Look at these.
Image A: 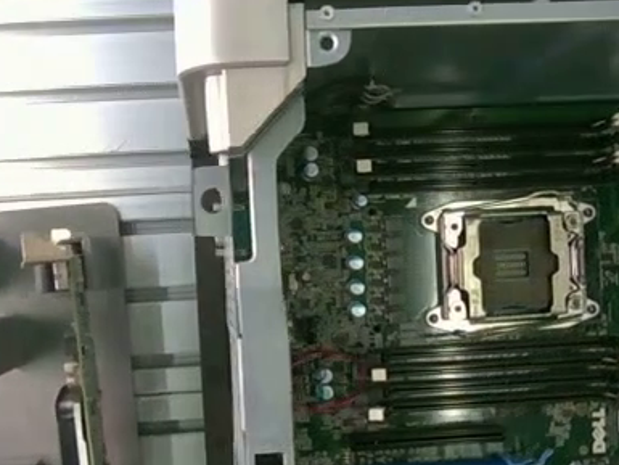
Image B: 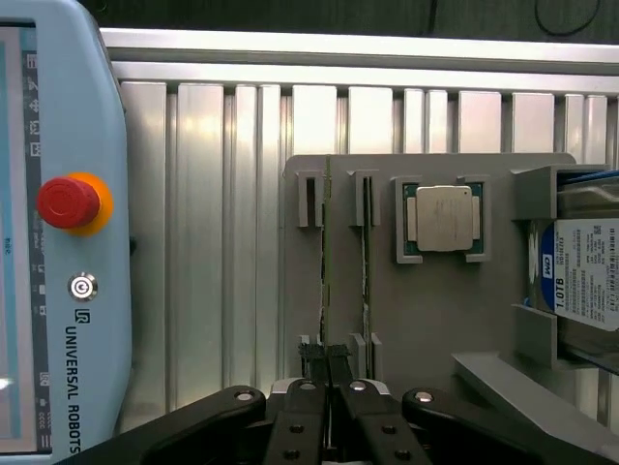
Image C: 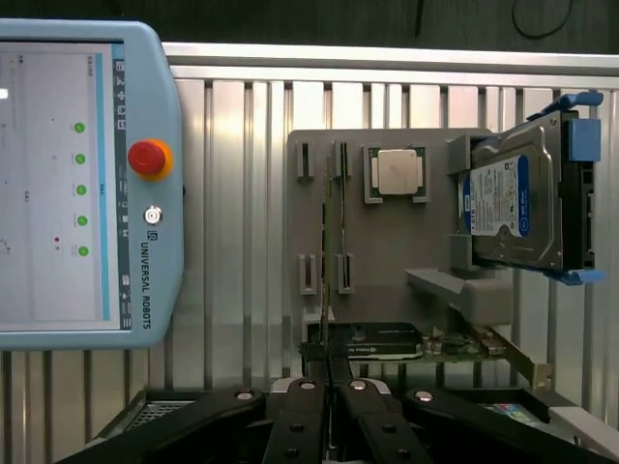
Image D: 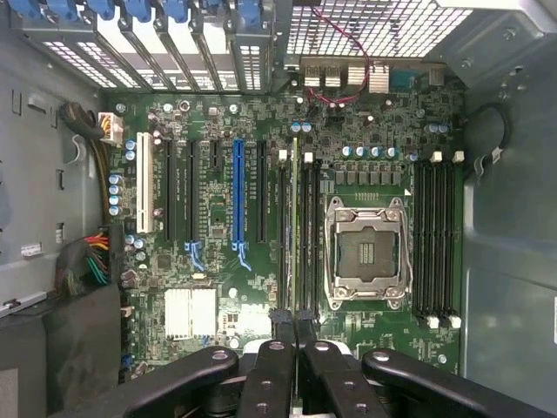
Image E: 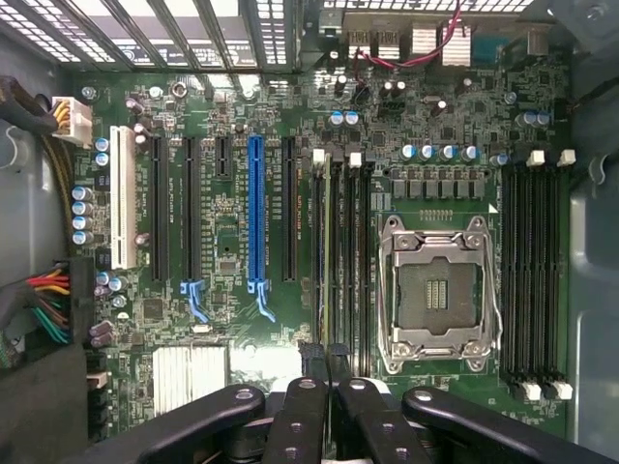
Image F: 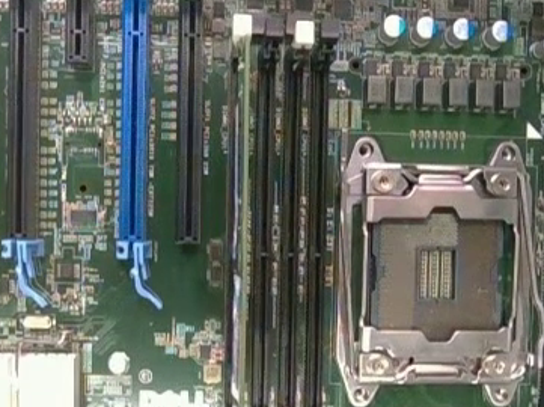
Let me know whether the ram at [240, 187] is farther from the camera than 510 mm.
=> no
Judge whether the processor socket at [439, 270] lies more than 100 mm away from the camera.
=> yes
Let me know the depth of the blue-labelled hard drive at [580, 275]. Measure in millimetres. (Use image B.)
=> 215 mm
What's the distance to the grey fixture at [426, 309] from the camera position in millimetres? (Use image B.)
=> 266 mm
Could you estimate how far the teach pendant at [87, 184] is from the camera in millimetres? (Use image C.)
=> 343 mm
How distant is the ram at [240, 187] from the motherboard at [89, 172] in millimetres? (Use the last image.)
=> 57 mm
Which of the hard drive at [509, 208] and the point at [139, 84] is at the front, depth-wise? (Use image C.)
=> the hard drive at [509, 208]
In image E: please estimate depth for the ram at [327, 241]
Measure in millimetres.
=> 243 mm
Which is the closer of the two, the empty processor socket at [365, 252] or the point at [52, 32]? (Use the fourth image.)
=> the point at [52, 32]
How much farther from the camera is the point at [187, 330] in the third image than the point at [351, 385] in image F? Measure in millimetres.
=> 155 mm
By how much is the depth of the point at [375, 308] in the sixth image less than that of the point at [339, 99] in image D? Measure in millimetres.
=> 81 mm
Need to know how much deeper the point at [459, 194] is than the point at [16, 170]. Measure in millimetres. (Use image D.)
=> 113 mm
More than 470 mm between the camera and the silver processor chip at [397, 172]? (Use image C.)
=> no
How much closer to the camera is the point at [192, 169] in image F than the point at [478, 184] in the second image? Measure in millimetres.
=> 34 mm
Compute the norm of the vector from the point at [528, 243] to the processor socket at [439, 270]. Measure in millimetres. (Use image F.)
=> 36 mm
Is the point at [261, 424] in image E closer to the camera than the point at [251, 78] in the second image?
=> yes
